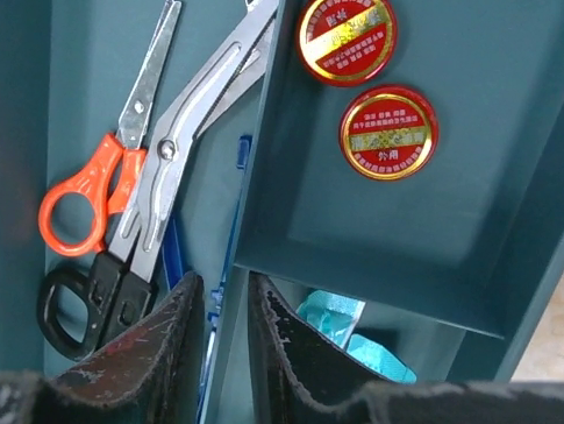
Is the right half of the image free of the lid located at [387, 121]?
no
If you push the lid sideways from its right side, as seen from the camera, does it move toward the gripper or away from the gripper?
toward the gripper
Which vertical line of a 3x3 composition grid lies closer to the teal compartment tray located at [541, 12]: right or left?
right
